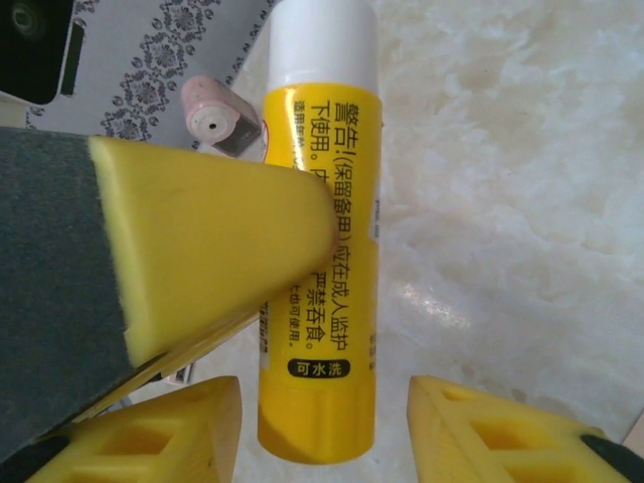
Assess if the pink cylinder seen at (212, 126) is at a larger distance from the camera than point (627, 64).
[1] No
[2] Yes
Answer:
2
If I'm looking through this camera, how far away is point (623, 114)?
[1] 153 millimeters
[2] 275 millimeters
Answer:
2
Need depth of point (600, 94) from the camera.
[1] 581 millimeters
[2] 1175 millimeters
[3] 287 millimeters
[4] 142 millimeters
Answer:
3
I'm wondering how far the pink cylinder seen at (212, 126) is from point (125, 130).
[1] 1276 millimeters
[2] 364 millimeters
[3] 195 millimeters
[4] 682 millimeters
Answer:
3
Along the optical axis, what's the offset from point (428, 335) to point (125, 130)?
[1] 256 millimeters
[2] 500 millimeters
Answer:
1
